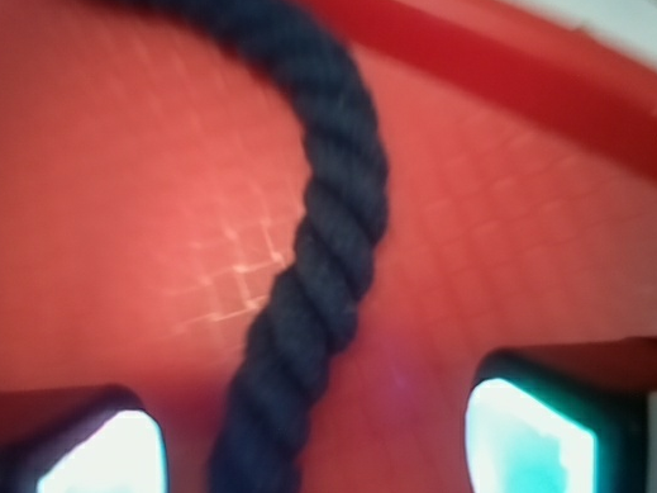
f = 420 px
- From this vantage point, how far off is the spot at pixel x=265, y=344?
[A] 92 mm
[B] 44 mm
- A
- what is distance of the spot at pixel x=448, y=427 to the camera
[A] 36 mm
[B] 59 mm
[C] 99 mm
- C
- how far between the spot at pixel x=448, y=427 and the spot at pixel x=185, y=366
[A] 65 mm
[B] 22 mm
[C] 38 mm
- A
- In three-dimensional space, how far apart are the spot at pixel x=42, y=12 and the spot at pixel x=80, y=189?
[A] 199 mm
[B] 57 mm
[C] 86 mm
[D] 131 mm
- B
- How much distance separates the camera from the spot at pixel x=80, y=189?
[A] 176 mm
[B] 105 mm
- B
- How far are the spot at pixel x=201, y=19 and the spot at pixel x=265, y=344 from each other?
[A] 86 mm
[B] 177 mm
- A
